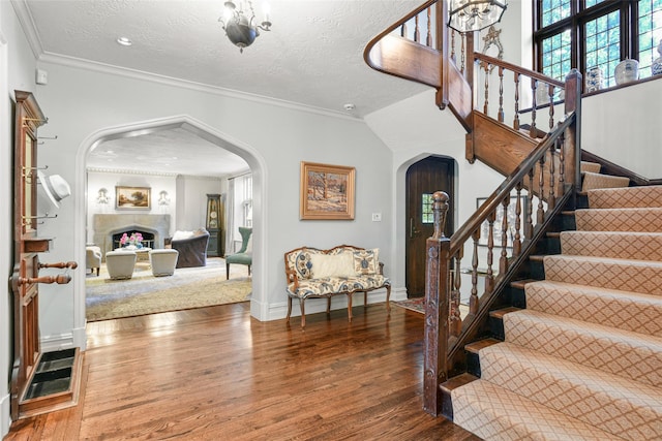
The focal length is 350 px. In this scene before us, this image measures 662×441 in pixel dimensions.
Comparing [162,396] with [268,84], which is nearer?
[162,396]

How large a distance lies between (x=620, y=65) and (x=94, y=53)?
5.27m

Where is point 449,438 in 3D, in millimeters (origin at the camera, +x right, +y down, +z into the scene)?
(661, 1218, 1962)

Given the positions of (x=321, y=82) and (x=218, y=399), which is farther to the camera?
(x=321, y=82)

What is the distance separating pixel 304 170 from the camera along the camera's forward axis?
4609 mm

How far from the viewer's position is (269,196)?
14.3 feet

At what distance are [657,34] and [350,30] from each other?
11.6 feet

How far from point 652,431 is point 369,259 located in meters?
3.43

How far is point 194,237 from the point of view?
28.2ft

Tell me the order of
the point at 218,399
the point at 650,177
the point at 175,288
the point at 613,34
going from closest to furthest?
the point at 218,399
the point at 650,177
the point at 613,34
the point at 175,288

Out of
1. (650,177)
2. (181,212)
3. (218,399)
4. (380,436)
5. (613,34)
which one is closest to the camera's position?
(380,436)

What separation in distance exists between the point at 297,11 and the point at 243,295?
4239 millimetres

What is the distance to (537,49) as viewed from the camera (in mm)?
4840

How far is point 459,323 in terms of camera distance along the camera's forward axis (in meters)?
2.32

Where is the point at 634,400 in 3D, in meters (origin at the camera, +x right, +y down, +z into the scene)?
(1.35, 0.80, 1.56)

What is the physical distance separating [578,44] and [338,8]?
12.2 feet

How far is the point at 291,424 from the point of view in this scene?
212 cm

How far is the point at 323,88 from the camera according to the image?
3.99 meters

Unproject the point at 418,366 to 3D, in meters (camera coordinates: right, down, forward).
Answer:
(0.74, 1.23, 2.97)

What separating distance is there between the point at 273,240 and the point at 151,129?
1834mm

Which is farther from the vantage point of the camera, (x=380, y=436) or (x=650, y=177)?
(x=650, y=177)

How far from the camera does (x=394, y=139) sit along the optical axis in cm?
513

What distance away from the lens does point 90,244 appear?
9797 mm
